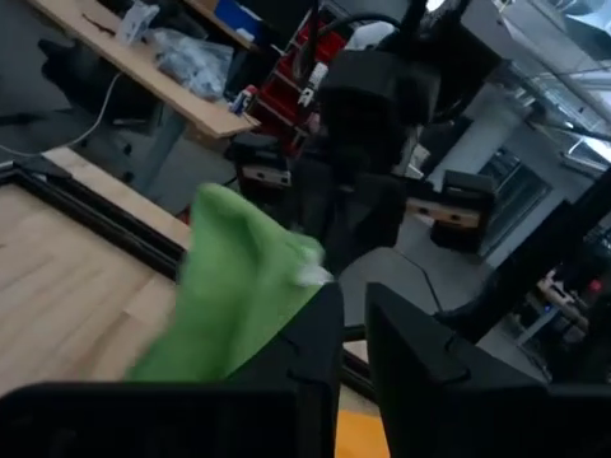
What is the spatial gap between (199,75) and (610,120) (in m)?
4.170

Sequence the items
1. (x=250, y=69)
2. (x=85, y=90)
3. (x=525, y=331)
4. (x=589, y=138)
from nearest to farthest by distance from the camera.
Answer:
1. (x=85, y=90)
2. (x=250, y=69)
3. (x=589, y=138)
4. (x=525, y=331)

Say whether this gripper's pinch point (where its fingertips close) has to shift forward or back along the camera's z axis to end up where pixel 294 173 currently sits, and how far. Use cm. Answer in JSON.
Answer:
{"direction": "forward", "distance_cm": 17.3}

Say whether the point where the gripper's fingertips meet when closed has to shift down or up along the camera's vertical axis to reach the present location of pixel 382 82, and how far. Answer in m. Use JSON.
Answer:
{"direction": "up", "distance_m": 0.108}

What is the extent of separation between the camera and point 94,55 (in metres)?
2.076

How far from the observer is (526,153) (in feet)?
15.183

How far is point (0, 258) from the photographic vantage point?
501 mm

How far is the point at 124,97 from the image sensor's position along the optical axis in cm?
210.0

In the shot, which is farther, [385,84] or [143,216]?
[143,216]

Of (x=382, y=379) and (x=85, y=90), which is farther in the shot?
(x=85, y=90)

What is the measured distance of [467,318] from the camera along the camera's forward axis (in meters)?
0.656

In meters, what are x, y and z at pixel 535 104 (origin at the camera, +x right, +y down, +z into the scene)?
(2.582, -1.395, 4.523)

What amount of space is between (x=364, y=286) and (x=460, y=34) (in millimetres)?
3232

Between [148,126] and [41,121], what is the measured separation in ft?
2.165

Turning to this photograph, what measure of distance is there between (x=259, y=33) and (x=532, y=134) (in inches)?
126.95

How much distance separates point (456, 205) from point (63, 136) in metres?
2.700

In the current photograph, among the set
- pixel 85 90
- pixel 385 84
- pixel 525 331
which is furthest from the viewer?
pixel 525 331

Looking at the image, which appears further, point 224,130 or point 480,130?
point 480,130

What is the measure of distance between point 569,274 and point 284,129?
396.2 cm

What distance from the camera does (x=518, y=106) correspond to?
179.68 inches

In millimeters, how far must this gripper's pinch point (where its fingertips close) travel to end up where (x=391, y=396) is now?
31

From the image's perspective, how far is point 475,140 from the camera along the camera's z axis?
474.8cm

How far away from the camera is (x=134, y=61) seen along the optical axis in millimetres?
1785

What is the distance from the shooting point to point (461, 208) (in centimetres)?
25.6

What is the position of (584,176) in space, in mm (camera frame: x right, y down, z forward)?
(3153, -596, 4508)

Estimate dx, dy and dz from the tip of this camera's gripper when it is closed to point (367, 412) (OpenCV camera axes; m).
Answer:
(0.091, 0.294, 0.585)

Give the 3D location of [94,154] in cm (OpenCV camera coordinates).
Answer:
(-122.7, -43.3, 243.8)
